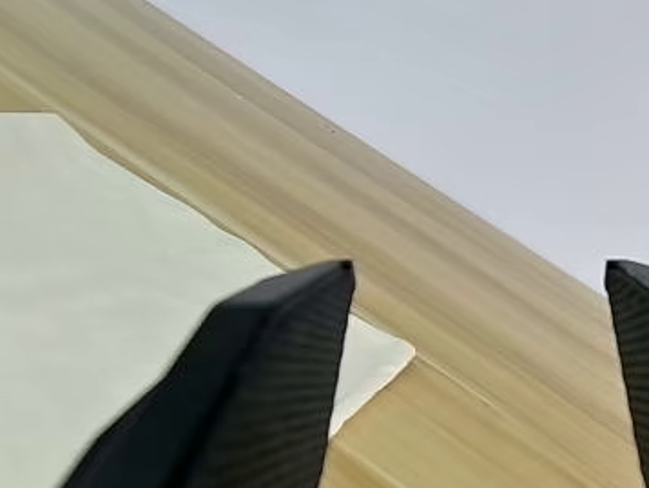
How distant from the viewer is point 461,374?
1.115ft

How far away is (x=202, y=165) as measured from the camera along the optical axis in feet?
1.386

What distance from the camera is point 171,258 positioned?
0.325 metres

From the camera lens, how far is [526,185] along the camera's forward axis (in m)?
0.565

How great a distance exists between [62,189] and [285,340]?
29.7 cm

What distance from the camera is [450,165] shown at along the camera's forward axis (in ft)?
1.933

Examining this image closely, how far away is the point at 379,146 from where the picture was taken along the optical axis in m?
0.607

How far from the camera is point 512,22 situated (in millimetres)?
523

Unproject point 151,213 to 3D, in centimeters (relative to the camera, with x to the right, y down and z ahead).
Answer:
(-10.0, -1.8, 34.9)

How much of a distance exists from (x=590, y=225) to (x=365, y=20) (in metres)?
0.324

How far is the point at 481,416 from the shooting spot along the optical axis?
0.315 meters

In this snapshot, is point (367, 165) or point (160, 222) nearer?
point (160, 222)

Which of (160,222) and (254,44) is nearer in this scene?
(160,222)

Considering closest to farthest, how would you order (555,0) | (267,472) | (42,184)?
(267,472) → (42,184) → (555,0)

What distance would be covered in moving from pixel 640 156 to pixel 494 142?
151mm

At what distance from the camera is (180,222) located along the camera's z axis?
0.354 meters

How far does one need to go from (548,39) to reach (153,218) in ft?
1.335

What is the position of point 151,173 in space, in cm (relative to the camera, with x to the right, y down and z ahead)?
(-11.0, -4.6, 38.4)

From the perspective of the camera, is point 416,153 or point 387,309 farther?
point 416,153

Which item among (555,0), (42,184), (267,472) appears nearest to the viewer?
(267,472)

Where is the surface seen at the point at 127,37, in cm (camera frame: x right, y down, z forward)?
(-18.5, -19.9, 57.2)

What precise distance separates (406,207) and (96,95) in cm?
28.2

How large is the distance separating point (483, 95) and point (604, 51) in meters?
0.126
